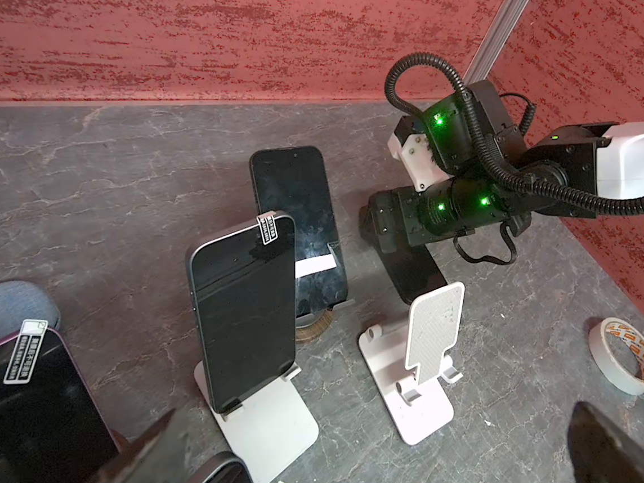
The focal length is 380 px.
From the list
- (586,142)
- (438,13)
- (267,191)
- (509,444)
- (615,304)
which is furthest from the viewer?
(438,13)

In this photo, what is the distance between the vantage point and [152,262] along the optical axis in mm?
421

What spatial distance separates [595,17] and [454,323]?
1.976ft

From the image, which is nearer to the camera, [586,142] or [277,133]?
[586,142]

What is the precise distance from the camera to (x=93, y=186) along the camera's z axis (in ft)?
1.50

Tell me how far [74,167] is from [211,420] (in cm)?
30.7

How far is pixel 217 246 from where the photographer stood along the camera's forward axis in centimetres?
23.7

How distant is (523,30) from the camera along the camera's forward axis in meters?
0.69

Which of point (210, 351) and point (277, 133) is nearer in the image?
point (210, 351)

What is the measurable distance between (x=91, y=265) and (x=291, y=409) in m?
0.23

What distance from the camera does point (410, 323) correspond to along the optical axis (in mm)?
323

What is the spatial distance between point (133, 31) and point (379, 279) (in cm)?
42.6

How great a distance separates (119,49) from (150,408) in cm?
41.3

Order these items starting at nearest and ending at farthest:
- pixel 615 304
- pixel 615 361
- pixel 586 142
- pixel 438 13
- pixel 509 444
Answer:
pixel 586 142 → pixel 509 444 → pixel 615 361 → pixel 615 304 → pixel 438 13

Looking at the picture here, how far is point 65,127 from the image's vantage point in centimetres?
49.6

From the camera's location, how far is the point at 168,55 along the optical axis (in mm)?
543

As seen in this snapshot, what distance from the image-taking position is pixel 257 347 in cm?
30.1

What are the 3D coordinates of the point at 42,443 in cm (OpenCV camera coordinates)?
(-14.6, 9.9, 23.7)

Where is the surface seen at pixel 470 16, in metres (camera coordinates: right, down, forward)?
(0.292, -0.415, 0.682)

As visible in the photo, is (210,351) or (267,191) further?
(267,191)

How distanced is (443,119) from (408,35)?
1.349 ft

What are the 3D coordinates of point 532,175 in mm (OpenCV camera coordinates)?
(167, -49, 277)

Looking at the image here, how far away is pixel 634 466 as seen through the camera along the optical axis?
0.07 m
